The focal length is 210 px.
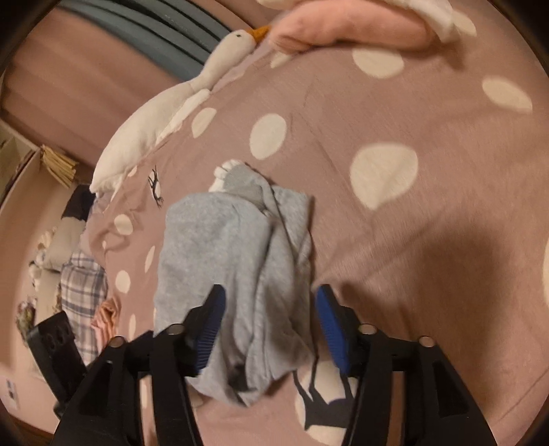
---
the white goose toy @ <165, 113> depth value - 49.8 centimeters.
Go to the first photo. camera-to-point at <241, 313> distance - 15.4 centimeters.
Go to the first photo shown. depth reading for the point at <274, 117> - 26.0 centimeters.
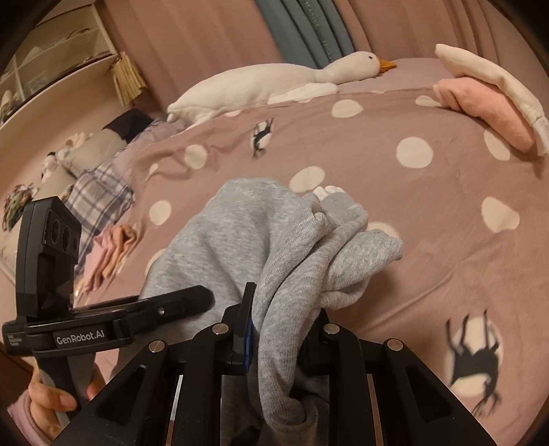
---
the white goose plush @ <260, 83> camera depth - 50.4 centimeters.
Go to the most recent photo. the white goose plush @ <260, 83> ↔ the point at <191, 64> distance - 92.2 centimeters.
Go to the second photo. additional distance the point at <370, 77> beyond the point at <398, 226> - 34.6 centimeters.
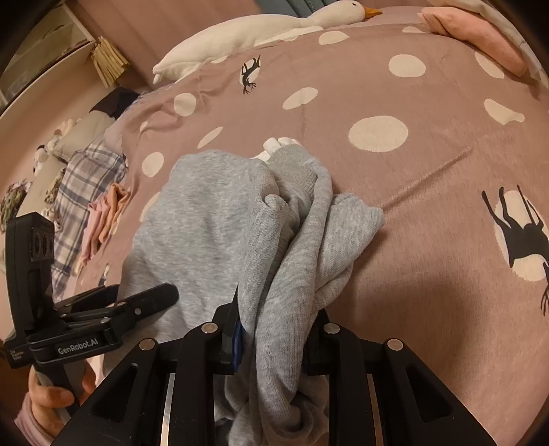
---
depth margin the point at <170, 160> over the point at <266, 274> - 35.9 centimeters.
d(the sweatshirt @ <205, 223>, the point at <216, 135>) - 30.5 centimeters.
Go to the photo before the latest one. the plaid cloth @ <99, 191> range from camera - 70.7 centimeters.
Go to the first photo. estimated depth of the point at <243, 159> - 29.5 centimeters.
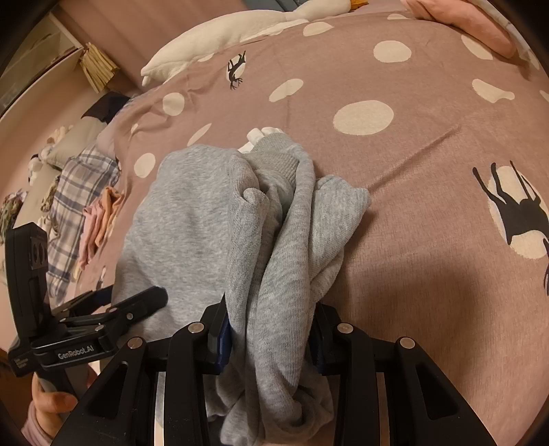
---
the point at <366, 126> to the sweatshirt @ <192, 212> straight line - 17.1 centimeters.
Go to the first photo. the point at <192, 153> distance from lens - 36.1 centimeters.
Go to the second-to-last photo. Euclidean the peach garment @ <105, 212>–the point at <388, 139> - 61.1 centimeters.
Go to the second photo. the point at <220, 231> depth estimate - 16.0 centimeters.
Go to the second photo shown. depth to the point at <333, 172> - 34.1 centimeters.
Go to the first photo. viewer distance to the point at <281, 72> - 25.2 centimeters.
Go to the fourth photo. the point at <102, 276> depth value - 32.7 centimeters.
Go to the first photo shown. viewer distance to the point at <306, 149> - 22.3 centimeters.
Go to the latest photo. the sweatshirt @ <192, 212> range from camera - 14.5 centimeters.
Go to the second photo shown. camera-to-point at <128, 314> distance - 9.5 centimeters.
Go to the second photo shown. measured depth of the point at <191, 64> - 94.4 centimeters.
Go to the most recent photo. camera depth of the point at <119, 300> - 14.4 centimeters.
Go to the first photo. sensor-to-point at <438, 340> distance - 8.5 centimeters.
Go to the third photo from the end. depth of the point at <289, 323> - 7.9 centimeters.
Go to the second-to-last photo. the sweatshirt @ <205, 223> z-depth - 14.6 centimeters.
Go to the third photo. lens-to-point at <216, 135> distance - 37.6 centimeters.
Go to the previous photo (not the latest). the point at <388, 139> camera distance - 17.0 centimeters.
